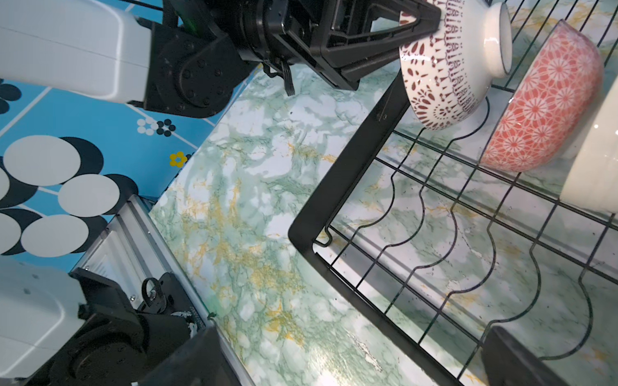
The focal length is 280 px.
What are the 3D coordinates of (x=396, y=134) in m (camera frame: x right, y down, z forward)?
(0.106, -0.066, 0.317)

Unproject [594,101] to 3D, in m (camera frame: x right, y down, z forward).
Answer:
(0.196, -0.058, 0.163)

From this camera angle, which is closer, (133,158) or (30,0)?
(30,0)

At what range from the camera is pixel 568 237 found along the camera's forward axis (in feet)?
0.69

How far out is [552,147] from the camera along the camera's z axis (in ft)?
0.58

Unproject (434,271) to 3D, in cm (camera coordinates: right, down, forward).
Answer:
(12.3, 7.1, 25.5)

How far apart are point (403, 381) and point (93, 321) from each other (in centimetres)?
27.5

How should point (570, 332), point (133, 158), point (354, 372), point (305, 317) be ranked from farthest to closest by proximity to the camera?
1. point (133, 158)
2. point (305, 317)
3. point (354, 372)
4. point (570, 332)

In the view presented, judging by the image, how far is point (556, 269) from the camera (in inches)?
8.15

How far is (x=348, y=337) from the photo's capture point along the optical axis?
0.28 metres

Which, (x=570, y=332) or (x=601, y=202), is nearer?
(x=601, y=202)

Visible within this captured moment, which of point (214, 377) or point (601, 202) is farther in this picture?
point (601, 202)

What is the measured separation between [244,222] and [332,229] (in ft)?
0.49

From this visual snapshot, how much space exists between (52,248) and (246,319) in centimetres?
39.1

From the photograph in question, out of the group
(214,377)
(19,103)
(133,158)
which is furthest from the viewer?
(133,158)

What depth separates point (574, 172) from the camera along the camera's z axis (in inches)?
6.29

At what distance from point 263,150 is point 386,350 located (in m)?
0.31

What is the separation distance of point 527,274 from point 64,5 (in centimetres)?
37.6

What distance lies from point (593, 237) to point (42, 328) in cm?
44.5

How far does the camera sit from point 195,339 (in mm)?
90

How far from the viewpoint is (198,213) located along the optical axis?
0.46m

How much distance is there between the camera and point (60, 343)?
0.830 feet

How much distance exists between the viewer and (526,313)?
20.8cm
